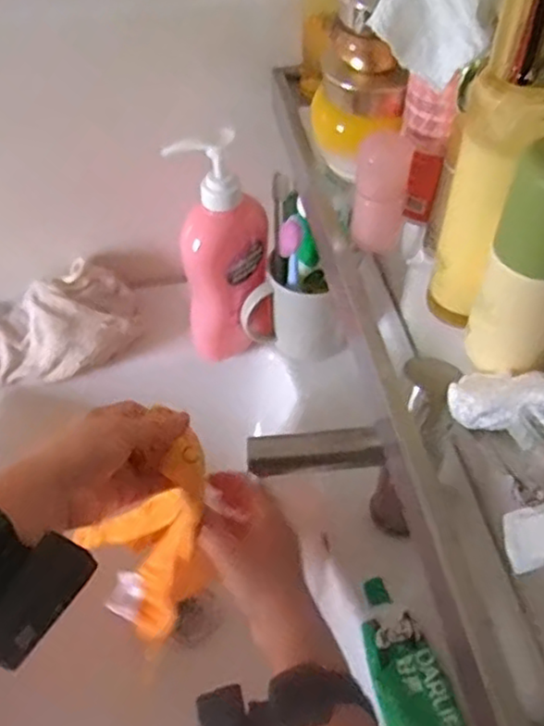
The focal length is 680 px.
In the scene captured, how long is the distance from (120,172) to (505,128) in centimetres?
78.3

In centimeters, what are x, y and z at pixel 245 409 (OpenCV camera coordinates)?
(-2.7, 4.7, 69.5)

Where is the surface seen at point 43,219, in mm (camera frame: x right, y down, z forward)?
(-345, -215, 1012)

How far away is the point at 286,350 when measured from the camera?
2.318 feet

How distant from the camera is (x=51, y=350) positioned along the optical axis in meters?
0.68

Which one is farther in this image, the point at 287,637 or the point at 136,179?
the point at 136,179

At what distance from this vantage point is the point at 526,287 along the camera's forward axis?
1.048 ft

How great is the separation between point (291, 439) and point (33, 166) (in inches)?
26.01

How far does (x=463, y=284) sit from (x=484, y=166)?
0.231ft

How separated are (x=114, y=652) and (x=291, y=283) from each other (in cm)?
35.5

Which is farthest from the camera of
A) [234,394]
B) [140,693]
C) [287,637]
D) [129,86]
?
[129,86]

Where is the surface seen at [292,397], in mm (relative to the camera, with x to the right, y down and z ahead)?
(21, 35, 694)

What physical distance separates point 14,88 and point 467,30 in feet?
2.44

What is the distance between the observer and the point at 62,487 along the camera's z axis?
427 millimetres

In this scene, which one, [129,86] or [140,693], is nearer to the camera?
[140,693]

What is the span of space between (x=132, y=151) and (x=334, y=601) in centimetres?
69.4

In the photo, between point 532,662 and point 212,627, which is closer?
point 532,662

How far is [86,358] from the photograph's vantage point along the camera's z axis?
2.240 ft

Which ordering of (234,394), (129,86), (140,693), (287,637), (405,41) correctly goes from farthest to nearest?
1. (129,86)
2. (234,394)
3. (140,693)
4. (287,637)
5. (405,41)

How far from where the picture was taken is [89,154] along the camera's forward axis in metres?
0.97

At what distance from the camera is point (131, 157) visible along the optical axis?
980 mm

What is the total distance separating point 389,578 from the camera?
0.53m

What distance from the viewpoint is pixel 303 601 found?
47.7cm
